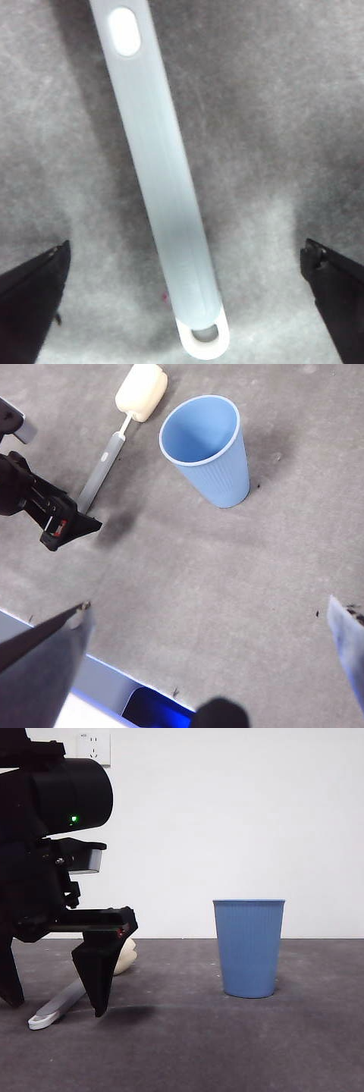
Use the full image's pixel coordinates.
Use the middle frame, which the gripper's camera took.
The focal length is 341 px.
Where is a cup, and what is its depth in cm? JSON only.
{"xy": [208, 447], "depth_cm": 40.3}
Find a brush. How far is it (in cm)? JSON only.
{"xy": [107, 458], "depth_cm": 48.8}
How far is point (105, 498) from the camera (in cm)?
47.6
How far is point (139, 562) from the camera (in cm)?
42.1
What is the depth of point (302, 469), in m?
0.400
